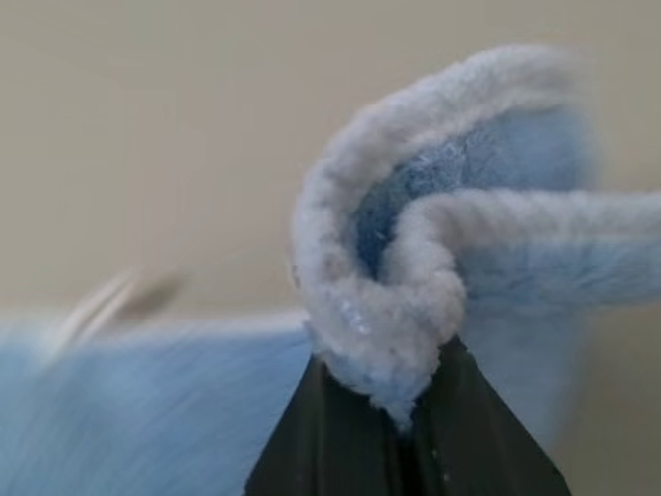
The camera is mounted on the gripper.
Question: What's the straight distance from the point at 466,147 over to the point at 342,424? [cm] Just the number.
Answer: 4.5

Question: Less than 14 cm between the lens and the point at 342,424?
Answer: yes

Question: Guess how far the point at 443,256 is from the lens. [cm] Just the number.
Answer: 7.9

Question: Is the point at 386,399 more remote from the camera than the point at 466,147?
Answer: no

